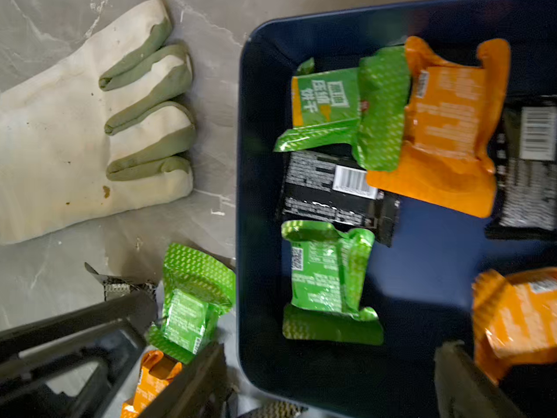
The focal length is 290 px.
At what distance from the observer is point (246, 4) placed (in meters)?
0.212

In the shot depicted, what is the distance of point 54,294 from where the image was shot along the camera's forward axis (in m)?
0.332

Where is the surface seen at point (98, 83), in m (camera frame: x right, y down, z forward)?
(-0.148, -0.099, 0.267)

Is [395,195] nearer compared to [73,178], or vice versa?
[395,195]

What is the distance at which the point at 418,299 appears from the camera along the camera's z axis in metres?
0.182

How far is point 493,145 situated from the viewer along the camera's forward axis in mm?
145

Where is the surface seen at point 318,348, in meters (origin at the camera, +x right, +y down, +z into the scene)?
(0.029, 0.089, 0.206)

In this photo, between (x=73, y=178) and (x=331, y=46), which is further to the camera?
(x=73, y=178)

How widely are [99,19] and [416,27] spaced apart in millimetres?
270

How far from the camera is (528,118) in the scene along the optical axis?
13.5 centimetres

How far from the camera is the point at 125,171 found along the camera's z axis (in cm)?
26.3

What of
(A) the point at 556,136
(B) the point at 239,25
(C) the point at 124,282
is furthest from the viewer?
(C) the point at 124,282

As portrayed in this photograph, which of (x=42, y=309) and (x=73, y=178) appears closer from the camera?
(x=73, y=178)

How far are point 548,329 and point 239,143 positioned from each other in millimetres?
186

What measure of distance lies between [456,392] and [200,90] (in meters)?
0.234

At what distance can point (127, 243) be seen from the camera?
0.932 ft

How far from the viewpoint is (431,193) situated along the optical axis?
0.516ft

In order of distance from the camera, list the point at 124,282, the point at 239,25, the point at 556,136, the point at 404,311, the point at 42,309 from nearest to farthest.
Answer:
the point at 556,136 < the point at 404,311 < the point at 239,25 < the point at 124,282 < the point at 42,309

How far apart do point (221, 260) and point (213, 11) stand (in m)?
0.179

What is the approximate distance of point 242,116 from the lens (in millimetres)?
165

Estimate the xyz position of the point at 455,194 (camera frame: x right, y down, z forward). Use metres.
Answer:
(0.100, -0.007, 0.153)

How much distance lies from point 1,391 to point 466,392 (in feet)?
0.496

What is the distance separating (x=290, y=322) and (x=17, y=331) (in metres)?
0.141
